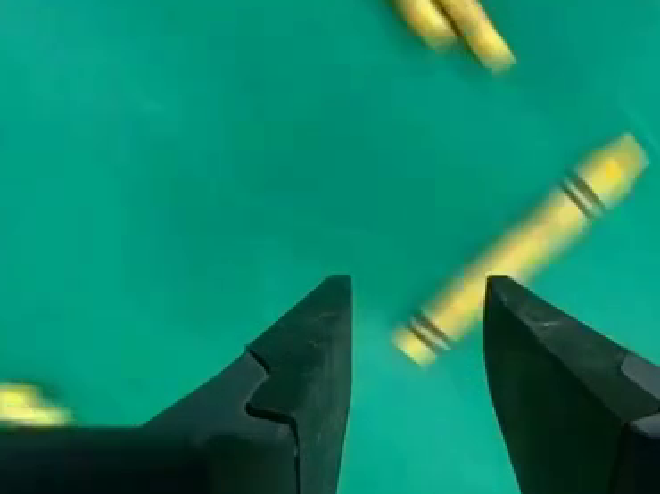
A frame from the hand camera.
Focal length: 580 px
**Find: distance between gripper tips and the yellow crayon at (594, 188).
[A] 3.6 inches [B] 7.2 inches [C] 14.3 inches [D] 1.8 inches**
[A] 3.6 inches

